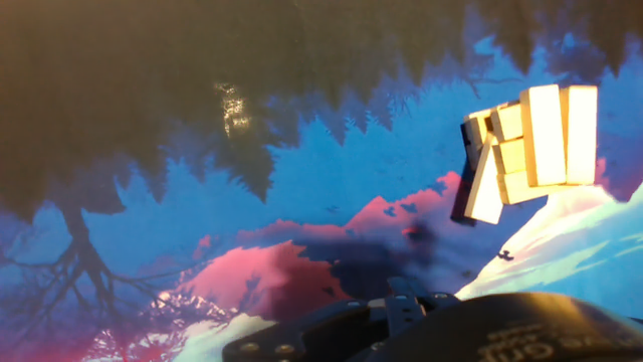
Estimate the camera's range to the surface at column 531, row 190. 37.3 centimetres
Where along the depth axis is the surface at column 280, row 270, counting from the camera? 41.8 centimetres
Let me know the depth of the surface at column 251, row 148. 41.0 centimetres
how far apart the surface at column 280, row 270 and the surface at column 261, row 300 3.1 centimetres
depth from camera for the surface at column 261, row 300 41.6 centimetres
